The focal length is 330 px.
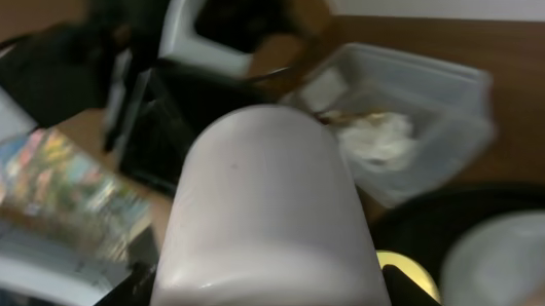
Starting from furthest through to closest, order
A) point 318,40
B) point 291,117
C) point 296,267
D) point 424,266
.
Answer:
1. point 318,40
2. point 424,266
3. point 291,117
4. point 296,267

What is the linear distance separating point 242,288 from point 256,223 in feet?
0.051

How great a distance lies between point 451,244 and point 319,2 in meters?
0.843

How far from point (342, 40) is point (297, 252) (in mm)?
930

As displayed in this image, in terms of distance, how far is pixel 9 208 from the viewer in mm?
2173

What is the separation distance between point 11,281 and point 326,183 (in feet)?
1.412

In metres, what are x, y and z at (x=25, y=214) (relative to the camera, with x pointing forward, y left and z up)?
(2.212, 1.706, -0.422)

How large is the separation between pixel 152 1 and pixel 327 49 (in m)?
0.780

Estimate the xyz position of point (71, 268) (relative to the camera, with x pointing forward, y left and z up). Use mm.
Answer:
(391, 244, -141)

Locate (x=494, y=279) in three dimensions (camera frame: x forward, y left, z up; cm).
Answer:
(35.8, -23.6, -13.5)

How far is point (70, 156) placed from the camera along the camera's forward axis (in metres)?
2.199

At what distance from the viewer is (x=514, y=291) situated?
13.47 inches

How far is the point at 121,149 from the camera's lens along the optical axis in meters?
0.177

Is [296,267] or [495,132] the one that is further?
[495,132]

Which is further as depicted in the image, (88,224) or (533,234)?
(88,224)

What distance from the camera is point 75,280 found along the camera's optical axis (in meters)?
0.387

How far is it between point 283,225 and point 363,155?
0.499 metres

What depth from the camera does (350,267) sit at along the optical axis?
0.077 m

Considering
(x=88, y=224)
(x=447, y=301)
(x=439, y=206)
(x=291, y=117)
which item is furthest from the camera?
(x=88, y=224)

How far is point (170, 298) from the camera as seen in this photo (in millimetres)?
73

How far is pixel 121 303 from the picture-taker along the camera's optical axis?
71 millimetres

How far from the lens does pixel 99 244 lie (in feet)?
7.537

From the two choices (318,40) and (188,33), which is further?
(318,40)
